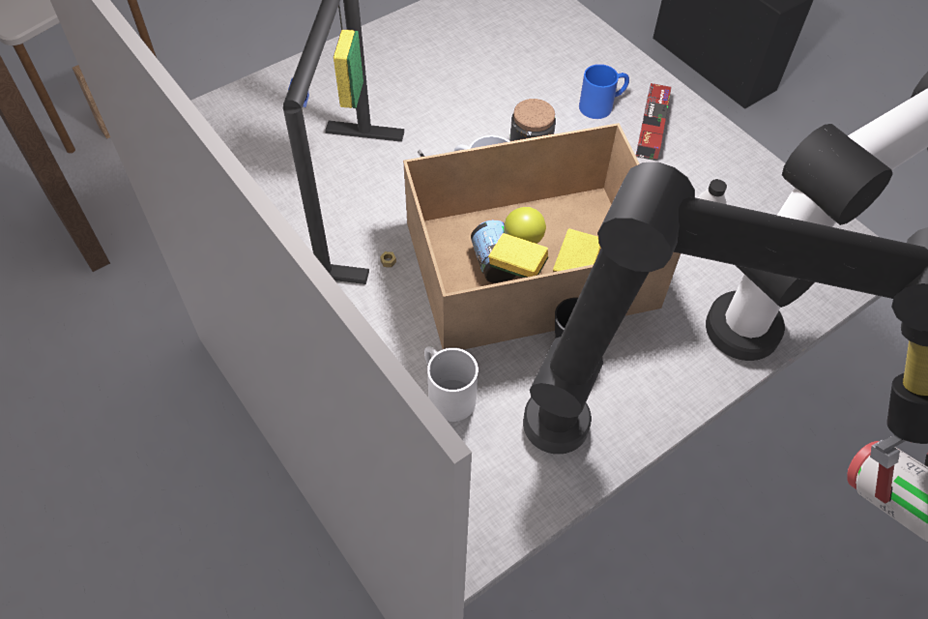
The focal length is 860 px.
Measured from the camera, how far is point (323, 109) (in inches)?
71.61

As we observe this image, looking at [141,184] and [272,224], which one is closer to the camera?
[272,224]

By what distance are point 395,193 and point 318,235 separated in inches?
10.55

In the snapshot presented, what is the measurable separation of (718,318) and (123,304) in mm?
1741

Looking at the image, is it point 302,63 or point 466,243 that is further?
point 466,243

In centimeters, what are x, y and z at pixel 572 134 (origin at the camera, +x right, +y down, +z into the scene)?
(19.6, -31.4, 155.5)

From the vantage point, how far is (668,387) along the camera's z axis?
1453mm

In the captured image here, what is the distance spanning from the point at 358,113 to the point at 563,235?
1.574 feet

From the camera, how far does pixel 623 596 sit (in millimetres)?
2042

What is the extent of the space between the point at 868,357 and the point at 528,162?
54.43 inches

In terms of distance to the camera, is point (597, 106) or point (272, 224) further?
point (597, 106)

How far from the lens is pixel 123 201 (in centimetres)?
271.2

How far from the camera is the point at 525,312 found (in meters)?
1.442

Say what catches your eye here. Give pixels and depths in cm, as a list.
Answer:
- box (653, 122): 176.1 cm
- jar (904, 488): 108.4 cm

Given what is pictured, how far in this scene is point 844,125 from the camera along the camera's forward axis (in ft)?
9.696

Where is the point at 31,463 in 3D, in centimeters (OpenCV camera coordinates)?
(-110.7, 39.4, 220.9)

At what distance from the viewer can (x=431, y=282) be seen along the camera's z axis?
145.4 cm

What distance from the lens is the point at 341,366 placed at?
0.994 metres
